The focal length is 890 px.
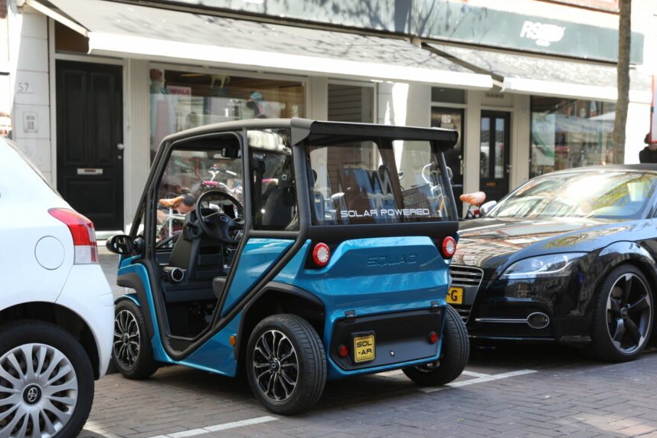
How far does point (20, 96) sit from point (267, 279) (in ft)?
25.5

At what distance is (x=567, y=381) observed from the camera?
20.2 feet

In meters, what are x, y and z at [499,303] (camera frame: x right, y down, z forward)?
(1.24, 0.62, 6.52)

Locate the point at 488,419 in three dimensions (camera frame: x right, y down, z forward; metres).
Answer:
(0.92, 1.16, 5.18)

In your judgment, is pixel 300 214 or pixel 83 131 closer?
pixel 300 214

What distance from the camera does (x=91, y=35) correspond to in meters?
10.3

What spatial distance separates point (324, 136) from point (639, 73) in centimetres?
1701

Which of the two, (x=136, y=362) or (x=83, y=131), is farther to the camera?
(x=83, y=131)

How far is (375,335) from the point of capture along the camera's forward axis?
5328mm

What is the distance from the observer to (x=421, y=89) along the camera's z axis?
658 inches

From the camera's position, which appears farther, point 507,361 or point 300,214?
point 507,361

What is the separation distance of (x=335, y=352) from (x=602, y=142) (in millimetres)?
16580

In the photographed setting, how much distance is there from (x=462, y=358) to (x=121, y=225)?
26.0 feet

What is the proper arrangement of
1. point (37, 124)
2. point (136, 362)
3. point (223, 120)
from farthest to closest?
point (223, 120), point (37, 124), point (136, 362)

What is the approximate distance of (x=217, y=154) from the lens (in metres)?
6.28

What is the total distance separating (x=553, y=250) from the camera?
6.60 meters

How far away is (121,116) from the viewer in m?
12.7

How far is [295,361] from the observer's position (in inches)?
200

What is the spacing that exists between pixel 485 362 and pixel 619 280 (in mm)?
1174

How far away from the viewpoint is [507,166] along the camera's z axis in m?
18.9

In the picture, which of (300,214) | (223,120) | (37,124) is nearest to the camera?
(300,214)

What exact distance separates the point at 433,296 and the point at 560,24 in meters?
14.1

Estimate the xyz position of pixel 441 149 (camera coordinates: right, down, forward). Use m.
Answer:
(0.73, -0.45, 5.84)
